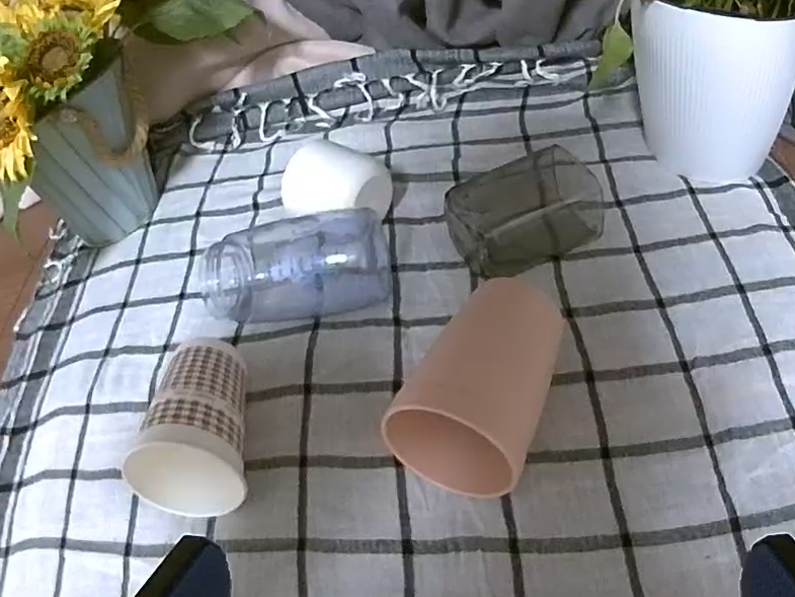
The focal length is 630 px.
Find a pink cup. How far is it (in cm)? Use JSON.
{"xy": [481, 390], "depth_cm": 29.4}
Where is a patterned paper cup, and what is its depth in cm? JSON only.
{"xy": [192, 431], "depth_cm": 30.4}
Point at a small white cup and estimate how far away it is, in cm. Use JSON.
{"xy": [336, 177], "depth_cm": 42.9}
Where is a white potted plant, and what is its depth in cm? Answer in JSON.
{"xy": [719, 91], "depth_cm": 39.3}
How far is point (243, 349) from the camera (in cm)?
41.4
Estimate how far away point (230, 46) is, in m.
0.54
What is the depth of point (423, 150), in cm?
52.8
